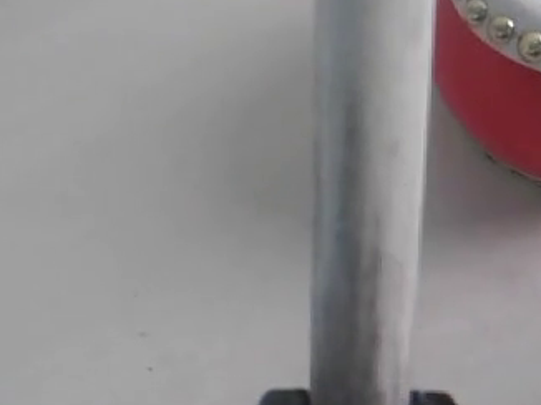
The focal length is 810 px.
point (538, 80) vs point (352, 151) nearer camera = point (352, 151)
nearer item, point (374, 7) vs point (12, 125) = point (374, 7)
point (299, 110) depth value = 39.5 centimeters
point (306, 211) z-depth = 37.3 centimeters
